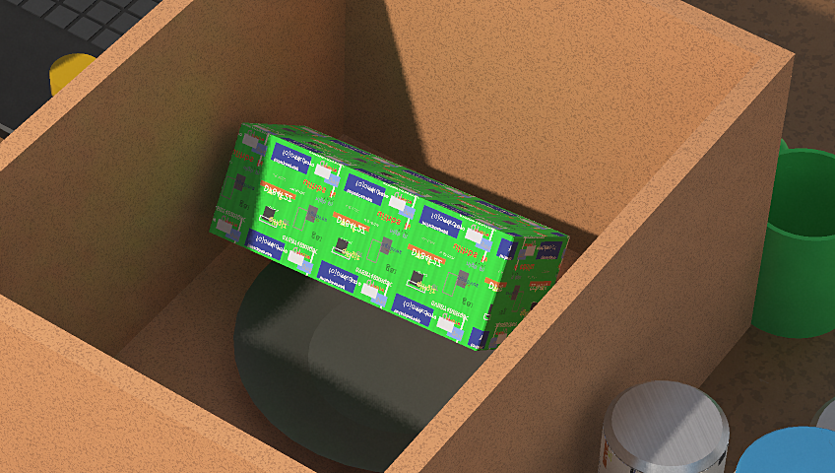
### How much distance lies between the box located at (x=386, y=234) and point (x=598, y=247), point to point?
The actual distance between the box located at (x=386, y=234) and point (x=598, y=247) is close to 0.19 meters.

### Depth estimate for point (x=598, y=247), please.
From where the picture was taken, point (x=598, y=247) is about 1.54 meters away.

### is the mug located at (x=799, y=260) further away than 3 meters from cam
no

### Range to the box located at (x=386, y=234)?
Measured from the camera, the box located at (x=386, y=234) is 1.70 meters away.

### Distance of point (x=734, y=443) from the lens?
From where the picture was taken, point (x=734, y=443) is about 1.74 meters away.

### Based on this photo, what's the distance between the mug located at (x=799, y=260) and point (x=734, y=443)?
From the mug located at (x=799, y=260) to point (x=734, y=443) it is 0.11 meters.

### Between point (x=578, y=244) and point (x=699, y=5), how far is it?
The distance separating point (x=699, y=5) and point (x=578, y=244) is roughly 0.25 meters.

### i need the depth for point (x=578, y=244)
The z-distance from the camera to point (x=578, y=244) is 1.83 meters.

